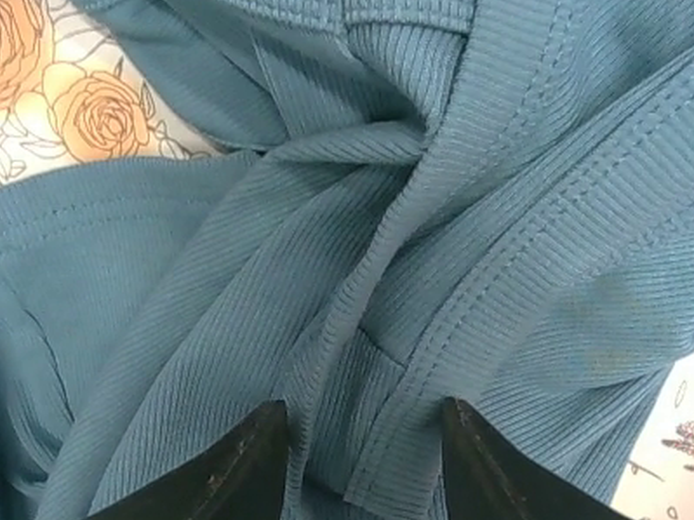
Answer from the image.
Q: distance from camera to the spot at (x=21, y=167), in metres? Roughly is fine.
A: The spot at (x=21, y=167) sits about 0.20m away.
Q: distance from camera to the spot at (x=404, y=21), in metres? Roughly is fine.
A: The spot at (x=404, y=21) sits about 0.12m away.
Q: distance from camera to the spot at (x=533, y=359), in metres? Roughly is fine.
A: The spot at (x=533, y=359) sits about 0.16m away.
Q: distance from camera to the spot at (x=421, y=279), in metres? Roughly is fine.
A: The spot at (x=421, y=279) sits about 0.14m away.
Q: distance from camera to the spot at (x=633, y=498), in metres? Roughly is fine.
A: The spot at (x=633, y=498) sits about 0.19m away.
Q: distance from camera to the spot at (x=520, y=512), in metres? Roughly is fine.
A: The spot at (x=520, y=512) sits about 0.08m away.
